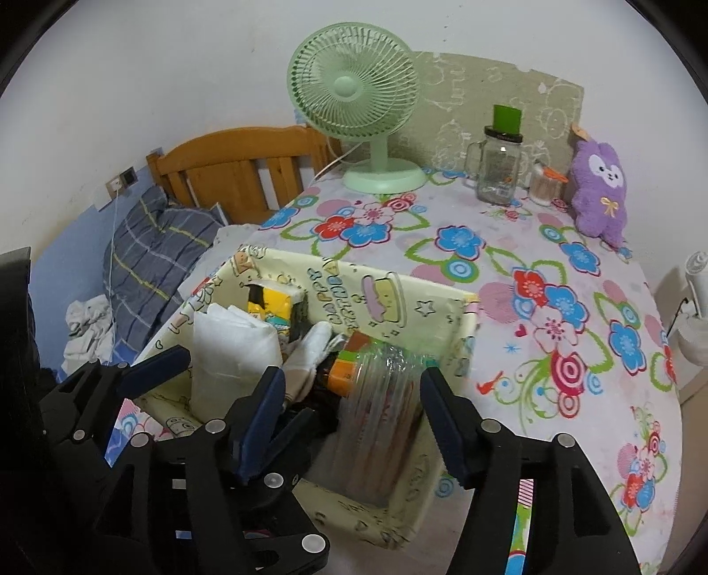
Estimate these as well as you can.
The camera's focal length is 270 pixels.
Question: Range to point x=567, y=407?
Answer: Point x=567, y=407 sits about 18 centimetres away.

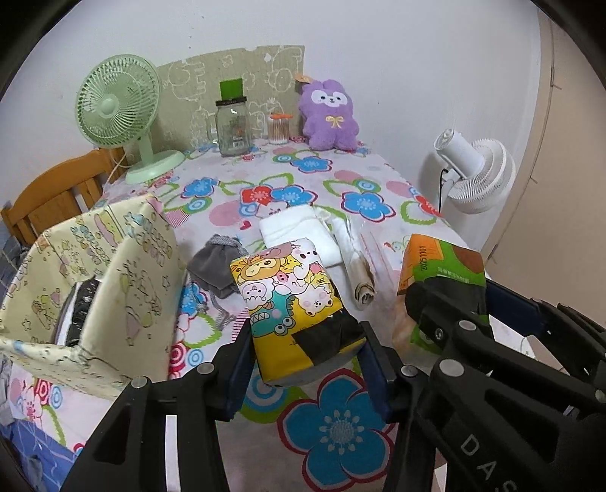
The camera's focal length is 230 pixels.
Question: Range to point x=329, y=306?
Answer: Point x=329, y=306 sits about 11 centimetres away.

